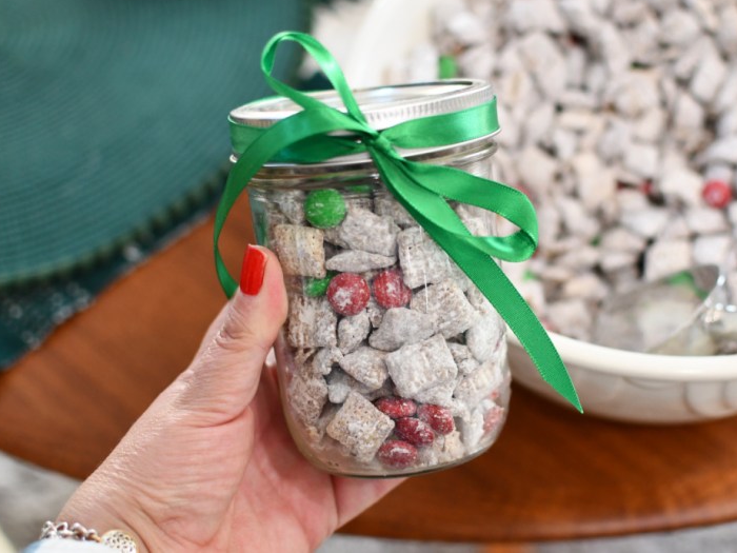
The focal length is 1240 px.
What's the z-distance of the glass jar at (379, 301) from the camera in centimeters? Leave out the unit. 39.7
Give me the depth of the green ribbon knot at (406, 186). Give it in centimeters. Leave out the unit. 38.7
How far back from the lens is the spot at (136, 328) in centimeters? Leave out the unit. 59.6
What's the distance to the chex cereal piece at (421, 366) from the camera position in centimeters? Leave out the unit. 40.0
